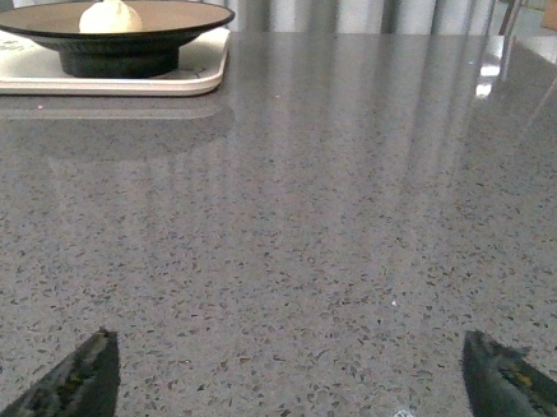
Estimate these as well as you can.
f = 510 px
With the gripper as reference, the plate at column 140, row 54 sits to the left.
In the gripper's forward direction, the gap from the tips to the plate at column 140, row 54 measures 37.0 cm.
